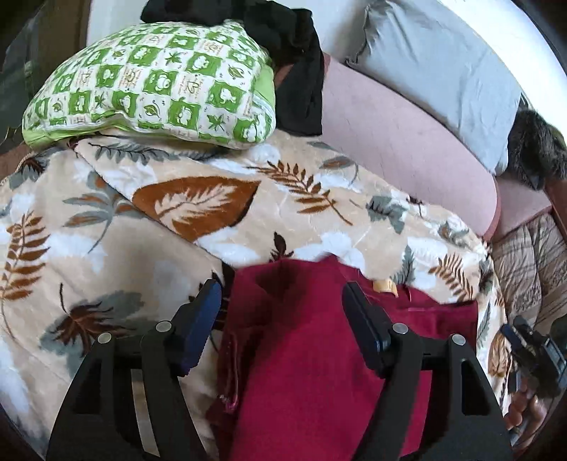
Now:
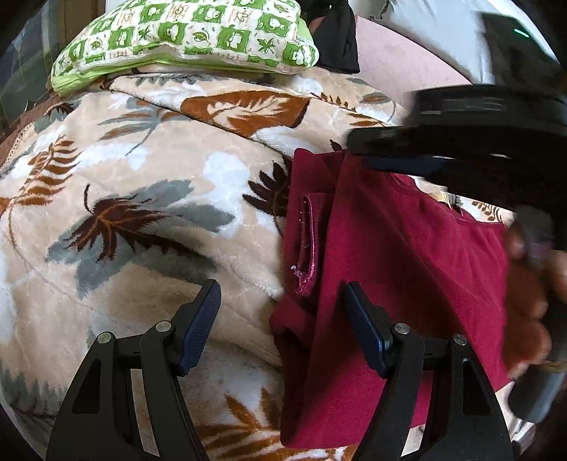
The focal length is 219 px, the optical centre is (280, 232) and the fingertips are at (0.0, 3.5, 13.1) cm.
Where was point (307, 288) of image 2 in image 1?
[230, 411]
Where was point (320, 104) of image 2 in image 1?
[269, 188]
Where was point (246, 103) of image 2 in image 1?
[194, 192]
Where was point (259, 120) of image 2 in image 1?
[201, 224]
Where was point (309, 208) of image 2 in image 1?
[233, 344]
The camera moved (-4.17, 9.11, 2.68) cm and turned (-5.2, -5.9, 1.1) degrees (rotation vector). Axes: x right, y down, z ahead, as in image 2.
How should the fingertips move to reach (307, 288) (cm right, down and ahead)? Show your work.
In image 1: (230, 411)
Lens distortion: too large to triangulate
Depth ~ 12.3 cm
Right of the camera = (x - centre x) * depth / focal length = (307 - 280) * 12.3 / 219 = 1.5 cm
Down from the camera = (y - centre y) * depth / focal length = (288 - 232) * 12.3 / 219 = 3.1 cm
From the fingertips = (right, down, depth) - fingertips = (1.5, 3.1, 12.3) - (0.0, 3.5, 13.1) = (1.5, -0.4, -0.8) cm
Between the fingers? yes
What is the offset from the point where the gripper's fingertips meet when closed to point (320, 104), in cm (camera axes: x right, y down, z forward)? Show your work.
In image 1: (269, 188)
Lens distortion: too large to triangulate
Depth ~ 25.6 cm
Right of the camera ~ 5.3 cm
Down from the camera ~ -17.3 cm
From the fingertips = (right, down, depth) - fingertips = (5.3, -17.3, 25.6) - (0.0, 3.5, 13.1) = (5.3, -20.8, 12.5) cm
Between the fingers? no
